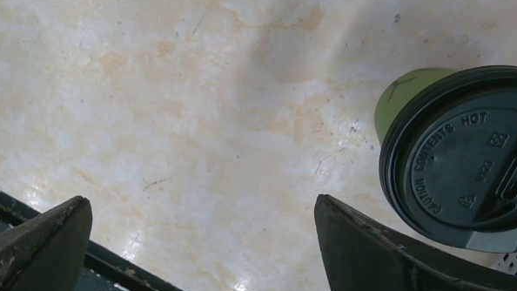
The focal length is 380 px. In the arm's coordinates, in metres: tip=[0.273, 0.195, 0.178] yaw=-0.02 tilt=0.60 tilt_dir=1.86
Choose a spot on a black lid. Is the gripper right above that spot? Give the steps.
Black lid: at (480, 173)
Where the gripper would land: (247, 116)
Offset right in the picture ≈ 0.119 m
Offset up in the picture ≈ 0.004 m
Picture right, in the arm's axes = (cos(yaw), sin(yaw)) = (cos(-0.02), sin(-0.02)) = (1.000, -0.020)
Picture up, in the arm's axes = (-sin(yaw), cos(yaw)) = (0.020, 1.000)
Move = offset right × picture right + offset up × picture up = 0.119 × (1.000, -0.020) + 0.004 × (0.020, 1.000) = (0.119, 0.002) m
New position = tip + move = (0.273, 0.195) + (0.119, 0.002) = (0.392, 0.197) m
Distance to move = √(0.119² + 0.002²) = 0.119 m
Lined up (within 0.02 m)? 0.119 ≥ 0.02, so no
